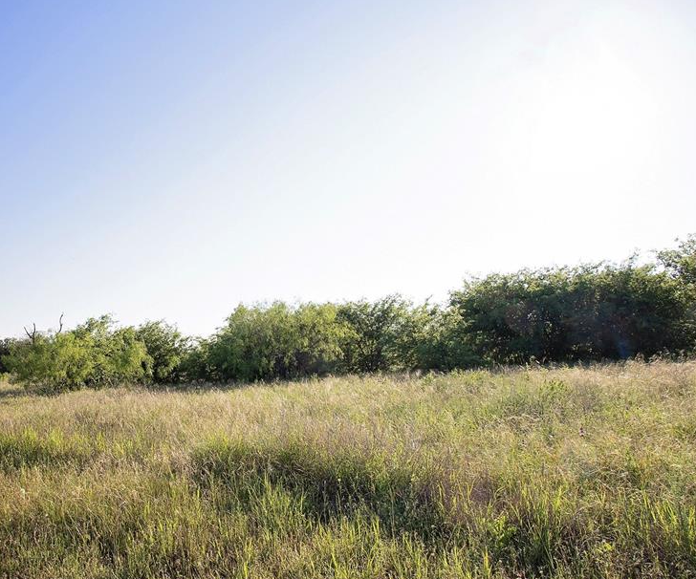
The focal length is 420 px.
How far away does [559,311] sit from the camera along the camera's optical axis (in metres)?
19.0

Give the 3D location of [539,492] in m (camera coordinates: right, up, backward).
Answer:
(1.69, -1.80, -3.69)

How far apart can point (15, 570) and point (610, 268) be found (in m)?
21.8

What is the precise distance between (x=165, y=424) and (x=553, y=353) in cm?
1787

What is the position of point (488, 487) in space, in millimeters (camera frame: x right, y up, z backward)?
(1334, -1897, -3983)

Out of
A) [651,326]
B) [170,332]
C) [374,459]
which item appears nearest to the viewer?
[374,459]

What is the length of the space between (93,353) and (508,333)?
20.4 metres

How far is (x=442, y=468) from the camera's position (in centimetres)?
430

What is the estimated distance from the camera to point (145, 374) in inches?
934

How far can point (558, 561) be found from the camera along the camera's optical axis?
9.75 feet

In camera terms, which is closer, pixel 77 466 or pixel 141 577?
pixel 141 577

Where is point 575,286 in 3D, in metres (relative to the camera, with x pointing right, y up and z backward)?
(10.34, 0.11, -19.01)

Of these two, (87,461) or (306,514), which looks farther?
(87,461)

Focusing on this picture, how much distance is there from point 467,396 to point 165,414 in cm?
605

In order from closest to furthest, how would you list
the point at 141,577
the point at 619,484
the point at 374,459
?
the point at 141,577 → the point at 619,484 → the point at 374,459

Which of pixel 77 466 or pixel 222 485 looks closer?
pixel 222 485

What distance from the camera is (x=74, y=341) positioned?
1958cm

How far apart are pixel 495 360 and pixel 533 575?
1861 centimetres

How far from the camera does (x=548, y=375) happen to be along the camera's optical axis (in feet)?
34.8

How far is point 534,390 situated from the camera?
8033mm

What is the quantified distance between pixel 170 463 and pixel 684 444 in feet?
19.6

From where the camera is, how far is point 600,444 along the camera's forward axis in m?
4.72

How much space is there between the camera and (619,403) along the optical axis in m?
6.64
